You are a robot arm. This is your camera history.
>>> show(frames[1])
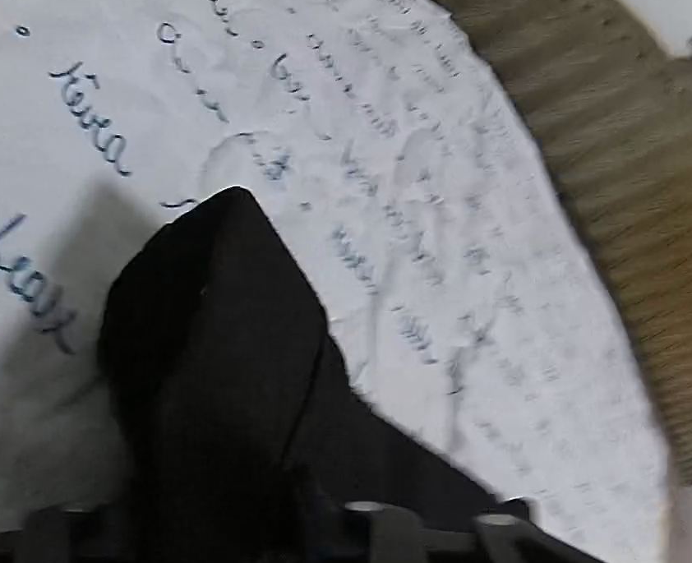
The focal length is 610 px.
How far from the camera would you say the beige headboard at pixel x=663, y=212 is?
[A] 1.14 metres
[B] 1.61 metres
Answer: [A] 1.14 metres
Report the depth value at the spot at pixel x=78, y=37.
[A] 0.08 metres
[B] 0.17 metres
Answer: [B] 0.17 metres
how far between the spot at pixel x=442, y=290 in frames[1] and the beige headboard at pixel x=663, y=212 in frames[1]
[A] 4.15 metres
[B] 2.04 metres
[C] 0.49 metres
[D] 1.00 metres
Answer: [D] 1.00 metres
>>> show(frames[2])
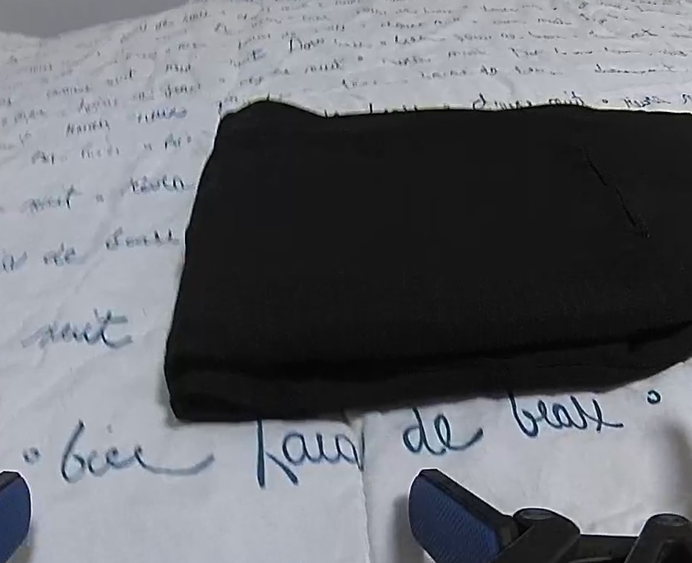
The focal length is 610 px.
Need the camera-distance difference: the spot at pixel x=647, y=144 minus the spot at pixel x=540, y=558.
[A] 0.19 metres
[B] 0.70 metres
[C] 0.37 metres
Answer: [A] 0.19 metres
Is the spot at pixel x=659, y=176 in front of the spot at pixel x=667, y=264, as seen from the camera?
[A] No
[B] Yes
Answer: [A] No
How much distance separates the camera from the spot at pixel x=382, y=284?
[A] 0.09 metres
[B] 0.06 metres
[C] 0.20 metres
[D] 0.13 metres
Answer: [C] 0.20 metres
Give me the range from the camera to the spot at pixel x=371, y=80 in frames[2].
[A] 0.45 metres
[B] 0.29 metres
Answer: [A] 0.45 metres
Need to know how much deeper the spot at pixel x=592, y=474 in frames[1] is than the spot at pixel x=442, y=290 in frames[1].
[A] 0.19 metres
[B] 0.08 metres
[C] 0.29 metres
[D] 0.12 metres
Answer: [A] 0.19 metres
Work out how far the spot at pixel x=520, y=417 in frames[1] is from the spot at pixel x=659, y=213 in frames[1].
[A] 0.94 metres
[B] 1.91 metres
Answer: [A] 0.94 metres
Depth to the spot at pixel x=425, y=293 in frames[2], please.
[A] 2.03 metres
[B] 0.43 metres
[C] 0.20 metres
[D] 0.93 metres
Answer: [C] 0.20 metres
